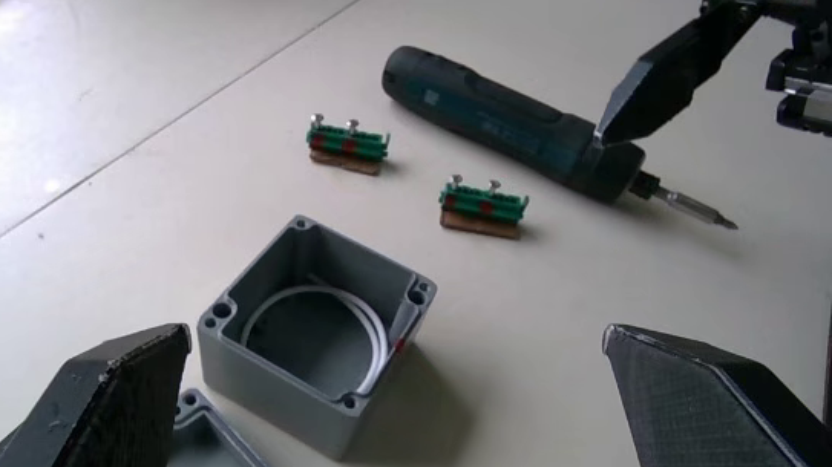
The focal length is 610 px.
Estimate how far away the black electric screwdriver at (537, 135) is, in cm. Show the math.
True size ≈ 24.2 cm
Endpoints: (386, 63), (732, 228)
Apparent size = √((732 − 386)² + (228 − 63)²) = 383 px
Depth = focal length × true size / apparent size = 610 × 24.2 / 383 = 38.5 cm
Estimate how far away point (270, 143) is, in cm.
37.4
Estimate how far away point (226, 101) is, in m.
0.394
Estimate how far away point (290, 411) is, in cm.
24.1
